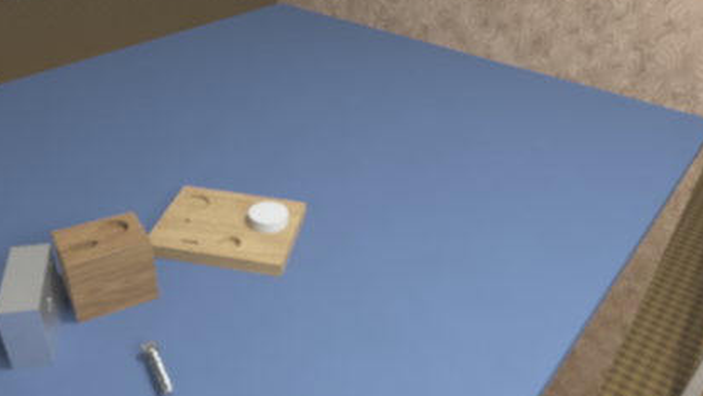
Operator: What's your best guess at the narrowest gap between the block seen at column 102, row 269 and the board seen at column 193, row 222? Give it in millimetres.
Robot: 18
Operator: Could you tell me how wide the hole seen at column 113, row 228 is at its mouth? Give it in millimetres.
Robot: 29
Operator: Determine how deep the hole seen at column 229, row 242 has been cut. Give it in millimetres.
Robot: 8
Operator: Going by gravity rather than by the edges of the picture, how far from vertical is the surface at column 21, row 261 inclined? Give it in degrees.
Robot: 90
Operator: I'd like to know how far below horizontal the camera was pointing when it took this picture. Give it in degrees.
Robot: 32
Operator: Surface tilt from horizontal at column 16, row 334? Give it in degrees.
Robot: 90
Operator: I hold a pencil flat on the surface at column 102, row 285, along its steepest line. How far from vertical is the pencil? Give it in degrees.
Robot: 0
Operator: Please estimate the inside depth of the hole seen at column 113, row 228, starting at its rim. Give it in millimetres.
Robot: 8
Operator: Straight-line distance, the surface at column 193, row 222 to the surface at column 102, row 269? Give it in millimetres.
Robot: 155
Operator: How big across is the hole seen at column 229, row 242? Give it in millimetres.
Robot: 25
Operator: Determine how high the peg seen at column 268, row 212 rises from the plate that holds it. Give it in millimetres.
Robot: 12
